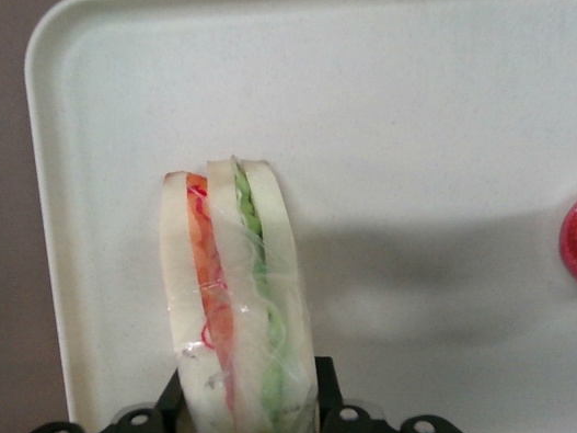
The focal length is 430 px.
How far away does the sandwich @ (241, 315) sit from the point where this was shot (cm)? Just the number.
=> 12.8
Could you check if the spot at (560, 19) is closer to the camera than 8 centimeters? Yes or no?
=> no
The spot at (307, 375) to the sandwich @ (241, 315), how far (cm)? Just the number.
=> 2.7
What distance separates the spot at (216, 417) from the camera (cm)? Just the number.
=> 11.9
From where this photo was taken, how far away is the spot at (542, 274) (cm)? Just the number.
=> 19.3
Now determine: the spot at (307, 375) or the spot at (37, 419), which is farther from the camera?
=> spot at (37, 419)
